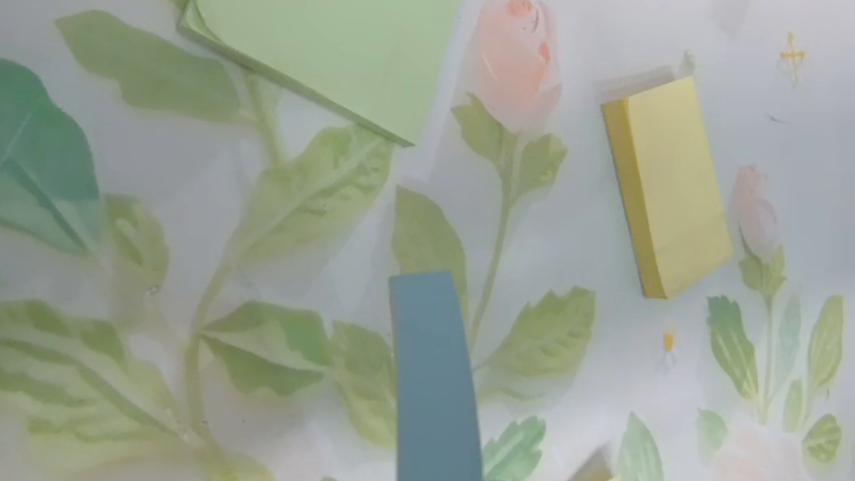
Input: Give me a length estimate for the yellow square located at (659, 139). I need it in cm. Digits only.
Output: 7.8
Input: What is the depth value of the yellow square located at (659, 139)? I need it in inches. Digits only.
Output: 11.1
